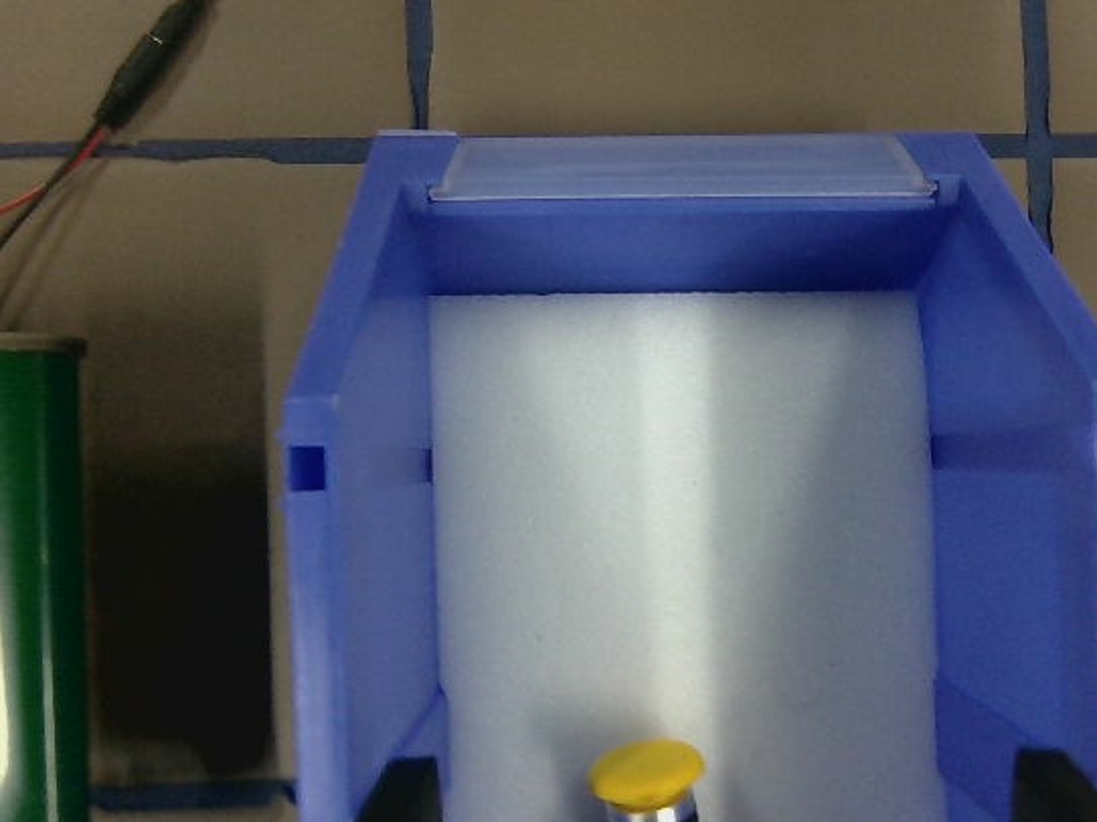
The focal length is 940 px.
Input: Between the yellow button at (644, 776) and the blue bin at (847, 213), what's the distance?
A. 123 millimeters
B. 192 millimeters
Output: B
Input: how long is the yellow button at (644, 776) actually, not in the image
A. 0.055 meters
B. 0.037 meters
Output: B
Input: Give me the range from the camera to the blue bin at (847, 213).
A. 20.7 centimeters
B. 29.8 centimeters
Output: B
